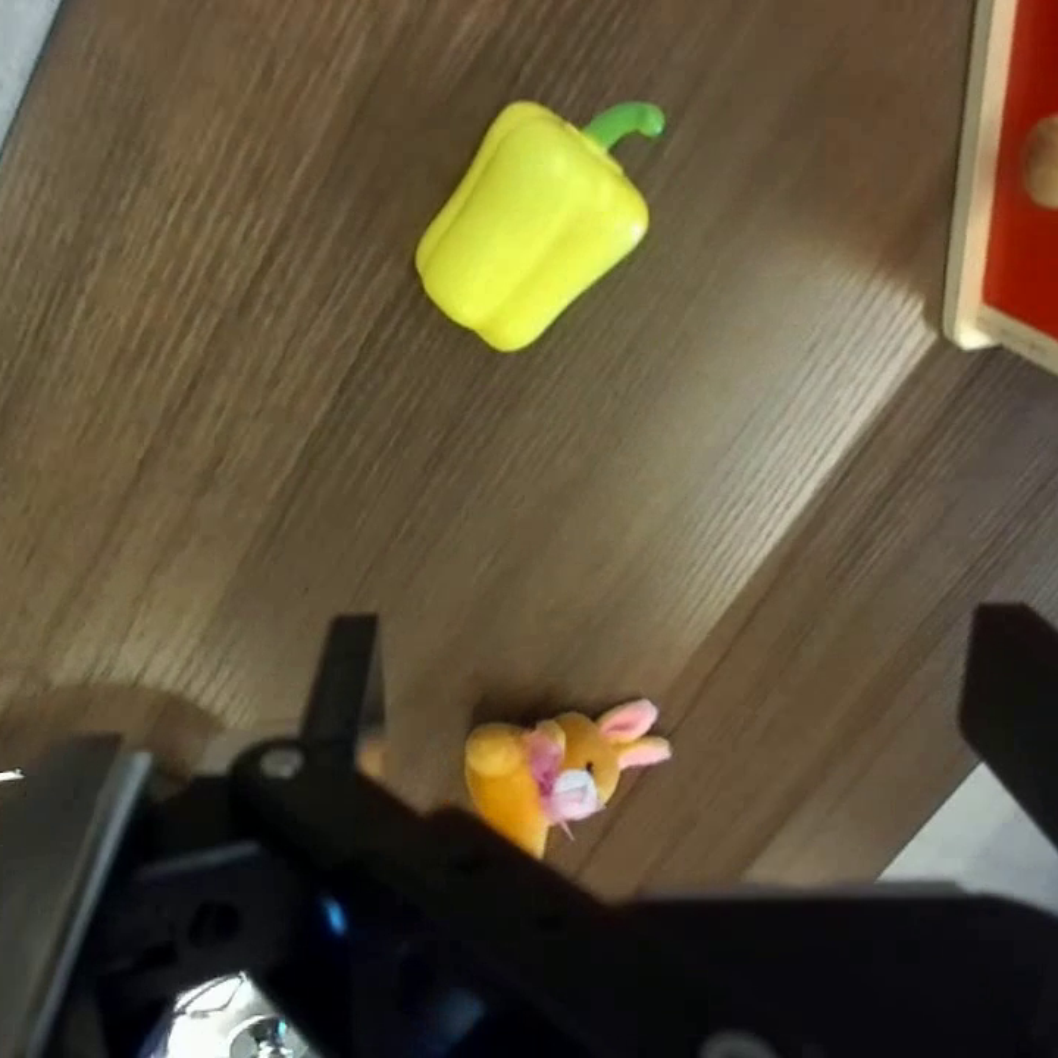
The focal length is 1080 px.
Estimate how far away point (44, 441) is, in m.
0.311
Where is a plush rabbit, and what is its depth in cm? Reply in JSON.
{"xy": [538, 769], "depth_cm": 37.9}
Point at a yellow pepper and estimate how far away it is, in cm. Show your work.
Position in the image: (538, 225)
Endpoints: (474, 330), (612, 108)
Size in the image = sqrt((612 - 474)^2 + (330 - 108)^2) = 261 px
Actual size ≈ 6.7 cm
Depth = focal length * actual size / size in the image = 1080 * 6.7 / 261 = 27.7 cm
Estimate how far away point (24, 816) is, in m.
0.104
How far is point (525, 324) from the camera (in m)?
0.290
